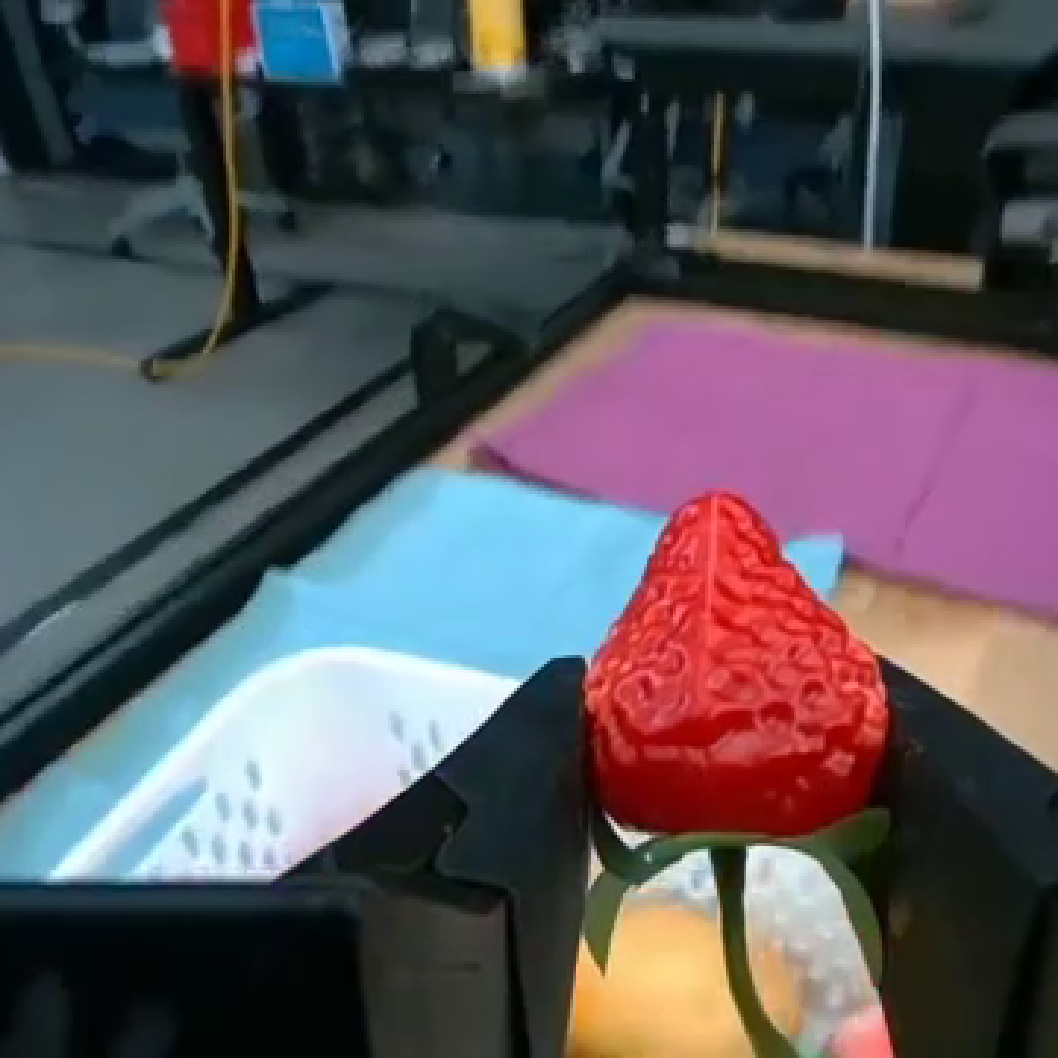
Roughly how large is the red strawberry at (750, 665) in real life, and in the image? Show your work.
Actual size ≈ 2.8 cm
Opposite edges: (592, 665), (877, 665)
Size in the image = 877 − 592 = 285 px
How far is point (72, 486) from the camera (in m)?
2.185
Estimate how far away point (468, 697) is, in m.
0.236
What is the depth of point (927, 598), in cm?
40.5
